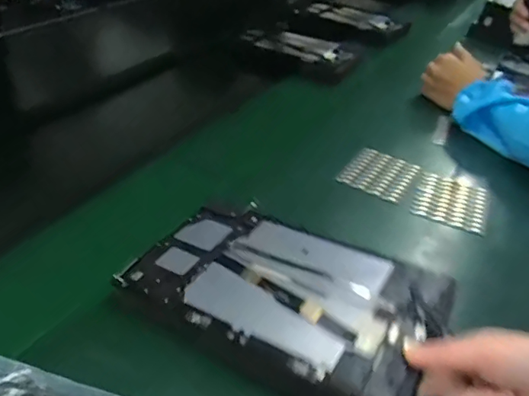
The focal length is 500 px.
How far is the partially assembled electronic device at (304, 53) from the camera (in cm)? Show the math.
Endpoints: (236, 43), (351, 70)
Real size ≈ 22.7 cm
Apparent size = √((351 − 236)² + (70 − 43)²) = 118 px
Depth = focal length × real size / apparent size = 500 × 22.7 / 118 = 96.2 cm
